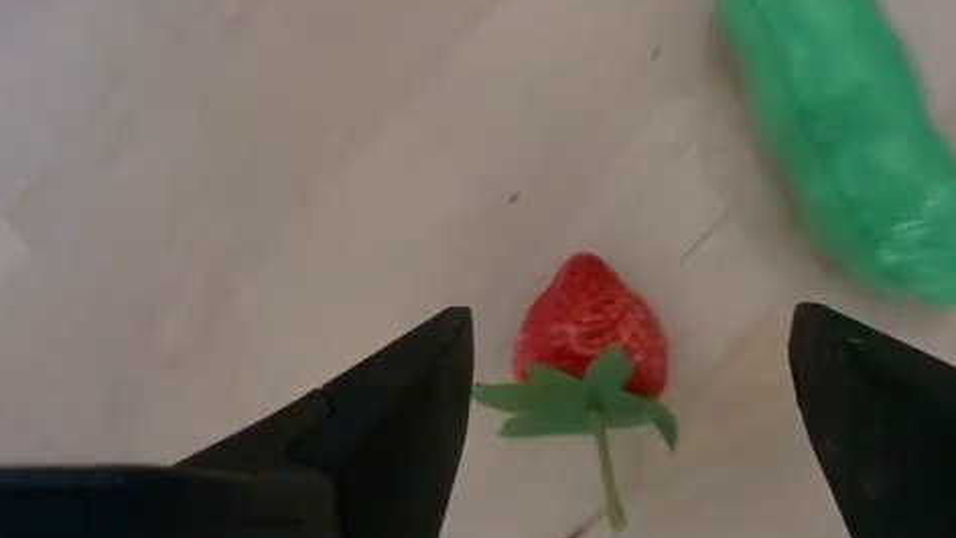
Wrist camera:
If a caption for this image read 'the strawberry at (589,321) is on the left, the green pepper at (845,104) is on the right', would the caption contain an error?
no
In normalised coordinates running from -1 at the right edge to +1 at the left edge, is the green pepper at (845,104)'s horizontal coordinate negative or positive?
negative
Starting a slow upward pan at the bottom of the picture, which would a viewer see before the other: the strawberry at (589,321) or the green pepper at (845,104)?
the strawberry
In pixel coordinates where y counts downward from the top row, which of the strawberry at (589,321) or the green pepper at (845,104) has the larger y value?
the strawberry
